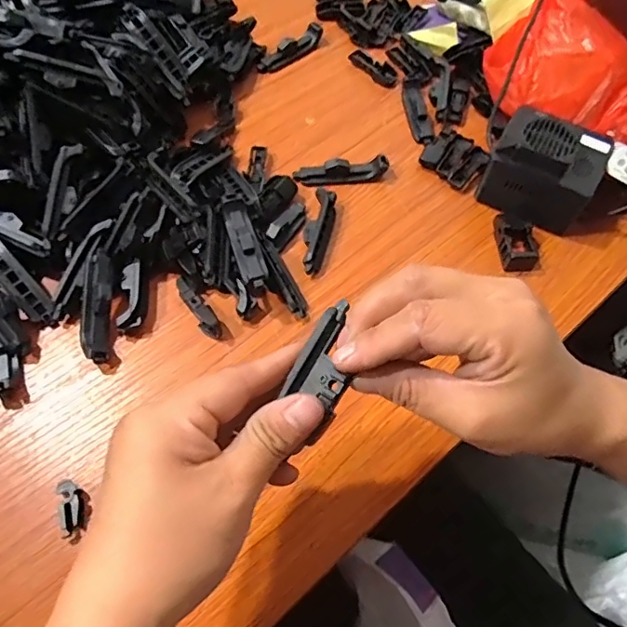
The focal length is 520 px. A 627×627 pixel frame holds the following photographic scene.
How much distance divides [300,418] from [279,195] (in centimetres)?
23.4

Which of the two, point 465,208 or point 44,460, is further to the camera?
point 465,208

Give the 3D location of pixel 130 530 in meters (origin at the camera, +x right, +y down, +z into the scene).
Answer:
(-0.060, 0.072, 0.171)

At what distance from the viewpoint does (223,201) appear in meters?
0.364

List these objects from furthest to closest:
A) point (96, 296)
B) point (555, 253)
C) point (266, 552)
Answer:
point (555, 253)
point (96, 296)
point (266, 552)

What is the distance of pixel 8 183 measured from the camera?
350 mm

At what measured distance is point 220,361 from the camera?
0.342m

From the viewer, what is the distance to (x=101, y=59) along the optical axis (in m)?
0.372

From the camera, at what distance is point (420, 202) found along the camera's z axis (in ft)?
1.391

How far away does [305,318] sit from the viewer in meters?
0.359

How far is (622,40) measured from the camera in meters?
0.414

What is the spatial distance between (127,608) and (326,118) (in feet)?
1.317

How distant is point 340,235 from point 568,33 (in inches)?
9.43

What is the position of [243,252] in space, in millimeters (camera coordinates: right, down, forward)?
(-47, -41, 344)

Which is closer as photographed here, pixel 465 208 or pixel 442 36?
pixel 465 208

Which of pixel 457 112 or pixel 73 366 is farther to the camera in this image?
pixel 457 112

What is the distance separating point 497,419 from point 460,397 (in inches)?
0.62

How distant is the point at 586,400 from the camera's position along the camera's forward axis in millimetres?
214

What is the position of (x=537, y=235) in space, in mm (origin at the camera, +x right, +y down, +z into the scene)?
(175, -61, 406)

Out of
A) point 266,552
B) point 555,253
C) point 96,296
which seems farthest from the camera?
point 555,253

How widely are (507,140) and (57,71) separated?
32.1 cm

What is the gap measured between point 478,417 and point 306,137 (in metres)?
0.317

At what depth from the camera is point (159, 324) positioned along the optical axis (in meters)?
0.355
